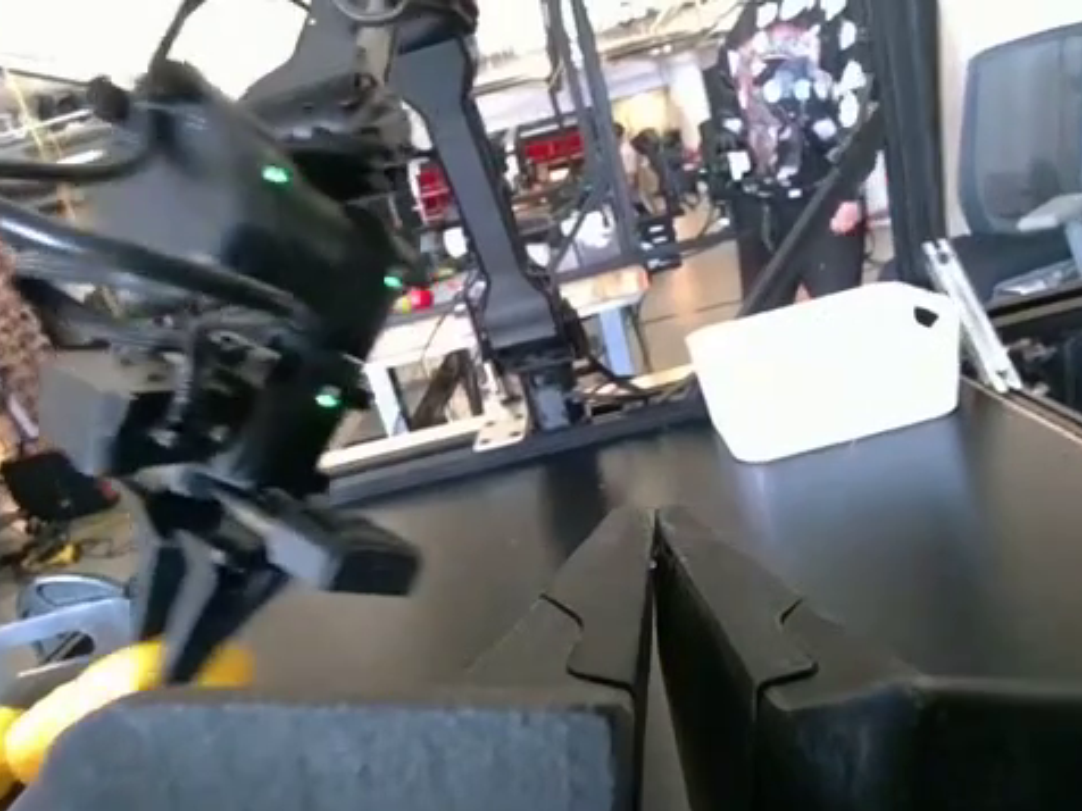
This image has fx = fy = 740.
> Quick check: the white basket wider than 90mm? Answer in JSON.
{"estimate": true}
> How much distance separates the camera from the white basket in millimetres? Answer in JSON.
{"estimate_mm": 545}
